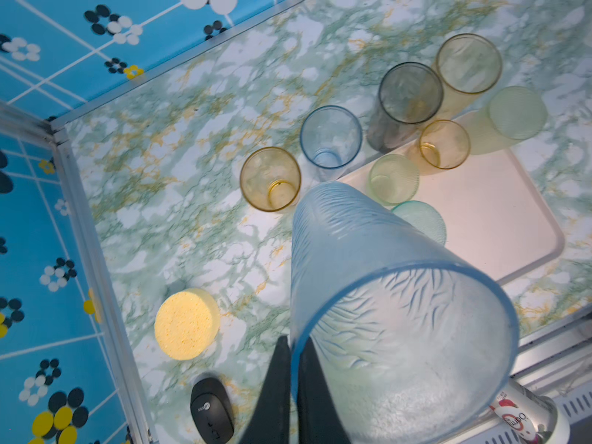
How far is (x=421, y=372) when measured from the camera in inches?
4.59

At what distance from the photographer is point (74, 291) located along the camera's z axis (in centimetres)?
49.5

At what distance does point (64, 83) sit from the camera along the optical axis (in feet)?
1.550

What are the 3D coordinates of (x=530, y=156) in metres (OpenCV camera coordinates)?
(0.416, -0.109, 0.439)

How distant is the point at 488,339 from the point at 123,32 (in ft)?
2.103

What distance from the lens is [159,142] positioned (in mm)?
491

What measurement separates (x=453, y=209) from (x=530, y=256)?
0.139 m

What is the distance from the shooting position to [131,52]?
477mm

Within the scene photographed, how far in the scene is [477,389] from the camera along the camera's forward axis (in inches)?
4.04

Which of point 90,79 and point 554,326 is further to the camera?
point 90,79

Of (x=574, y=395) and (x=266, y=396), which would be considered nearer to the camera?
(x=266, y=396)

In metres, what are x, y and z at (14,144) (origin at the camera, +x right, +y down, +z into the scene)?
(-0.561, -0.145, 0.478)

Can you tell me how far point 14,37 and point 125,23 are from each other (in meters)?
0.162

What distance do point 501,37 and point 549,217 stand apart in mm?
325

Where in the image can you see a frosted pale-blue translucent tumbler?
(383,307)

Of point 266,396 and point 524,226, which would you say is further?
point 524,226

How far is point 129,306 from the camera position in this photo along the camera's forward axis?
0.471m

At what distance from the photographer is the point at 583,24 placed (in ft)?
1.473
